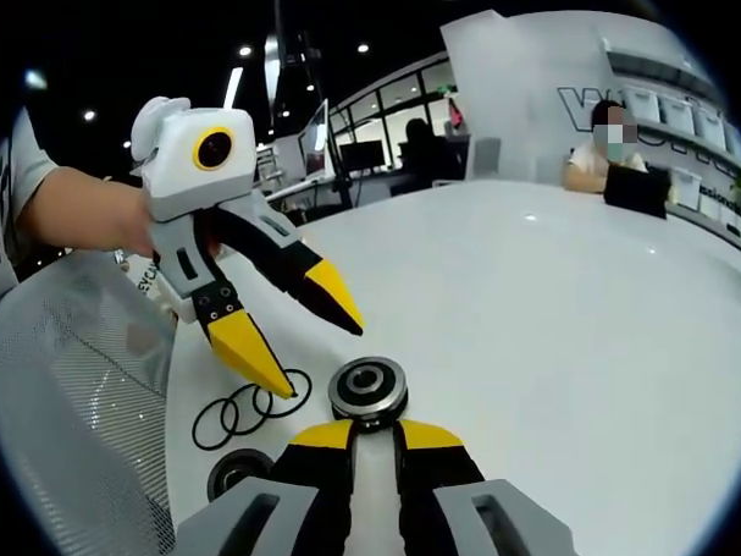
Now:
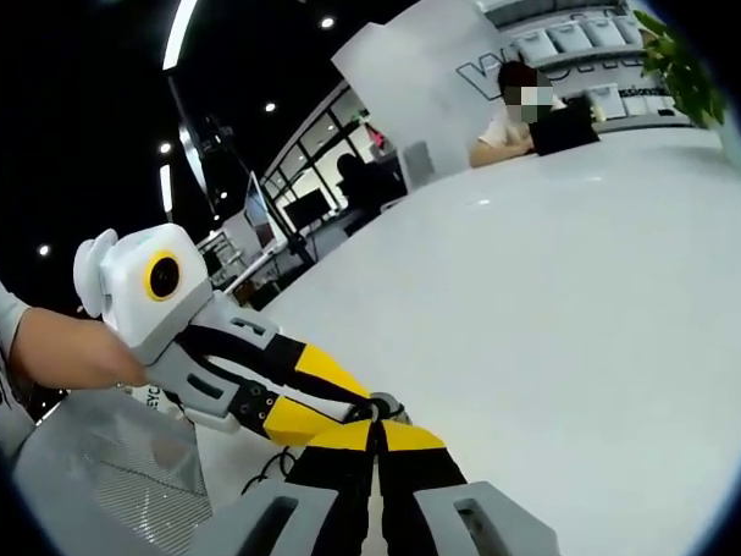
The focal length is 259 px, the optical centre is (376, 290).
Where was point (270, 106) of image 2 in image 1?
[363, 48]
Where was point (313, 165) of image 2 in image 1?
[383, 117]
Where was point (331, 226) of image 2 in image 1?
[379, 180]
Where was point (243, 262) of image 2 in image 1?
[280, 182]
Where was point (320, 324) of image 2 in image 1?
[342, 266]
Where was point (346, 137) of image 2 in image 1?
[425, 104]
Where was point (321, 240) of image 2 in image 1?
[366, 188]
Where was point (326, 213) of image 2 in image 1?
[378, 166]
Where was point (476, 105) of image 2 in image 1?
[562, 129]
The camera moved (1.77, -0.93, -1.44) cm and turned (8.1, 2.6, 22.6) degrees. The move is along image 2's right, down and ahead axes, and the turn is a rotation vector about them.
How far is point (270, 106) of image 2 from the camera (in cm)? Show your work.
Match in image 1: (363, 48)
Lens distortion: too large to triangulate
Depth by eye ≈ 249.9 cm
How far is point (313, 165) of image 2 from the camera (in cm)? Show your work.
Match in image 1: (383, 117)
Lens distortion: too large to triangulate
Depth by eye ≈ 377.8 cm
